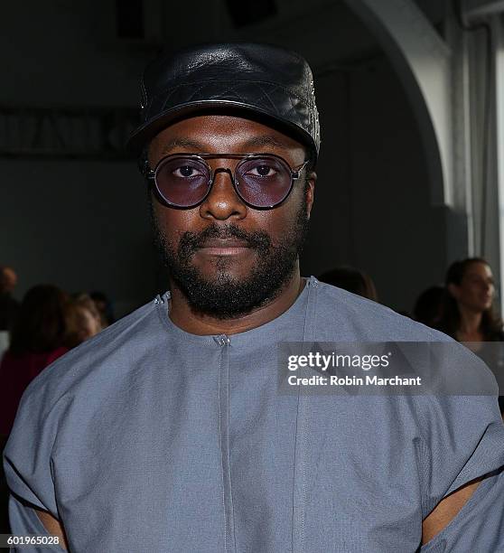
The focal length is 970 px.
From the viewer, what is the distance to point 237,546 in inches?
45.7

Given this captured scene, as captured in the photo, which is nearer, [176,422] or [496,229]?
[176,422]

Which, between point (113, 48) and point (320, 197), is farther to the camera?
point (113, 48)

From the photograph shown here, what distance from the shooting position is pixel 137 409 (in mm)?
1243

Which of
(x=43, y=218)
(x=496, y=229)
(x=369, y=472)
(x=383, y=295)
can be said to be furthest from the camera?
(x=43, y=218)

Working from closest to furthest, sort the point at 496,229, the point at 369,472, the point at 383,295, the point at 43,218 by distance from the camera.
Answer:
the point at 369,472 → the point at 496,229 → the point at 383,295 → the point at 43,218

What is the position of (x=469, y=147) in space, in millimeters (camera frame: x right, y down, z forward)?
(1565, -928, 7000)

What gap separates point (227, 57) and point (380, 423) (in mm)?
500

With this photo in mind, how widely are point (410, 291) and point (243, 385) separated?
22.8ft

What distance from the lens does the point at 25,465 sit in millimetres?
1250

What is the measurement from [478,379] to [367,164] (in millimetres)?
7609

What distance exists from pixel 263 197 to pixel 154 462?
36cm

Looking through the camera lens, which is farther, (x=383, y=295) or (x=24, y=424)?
(x=383, y=295)

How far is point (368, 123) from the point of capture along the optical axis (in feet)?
28.5

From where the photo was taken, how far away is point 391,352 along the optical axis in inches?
49.1

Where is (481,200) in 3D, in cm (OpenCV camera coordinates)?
(166, -55, 703)

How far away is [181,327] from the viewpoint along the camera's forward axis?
4.33ft

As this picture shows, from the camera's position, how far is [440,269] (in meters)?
7.57

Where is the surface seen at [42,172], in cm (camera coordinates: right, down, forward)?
(-246, -122, 1141)

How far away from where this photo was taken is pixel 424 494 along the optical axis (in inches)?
45.4

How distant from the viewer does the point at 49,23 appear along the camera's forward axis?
1148 cm

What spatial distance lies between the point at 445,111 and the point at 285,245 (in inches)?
232

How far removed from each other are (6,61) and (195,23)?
2264 mm
